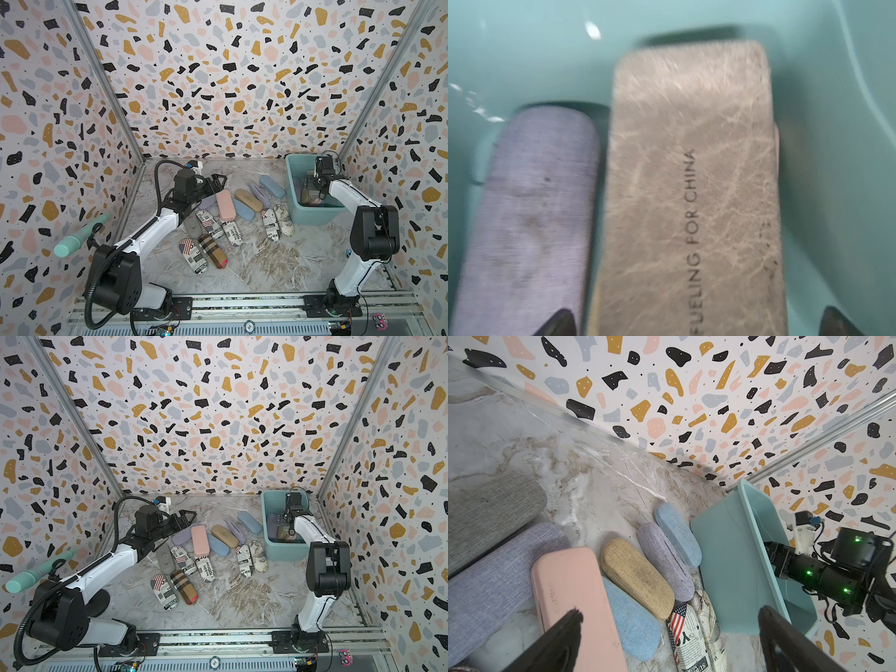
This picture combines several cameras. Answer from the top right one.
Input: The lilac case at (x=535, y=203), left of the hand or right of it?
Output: left
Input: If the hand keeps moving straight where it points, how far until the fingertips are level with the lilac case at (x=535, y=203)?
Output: 69mm
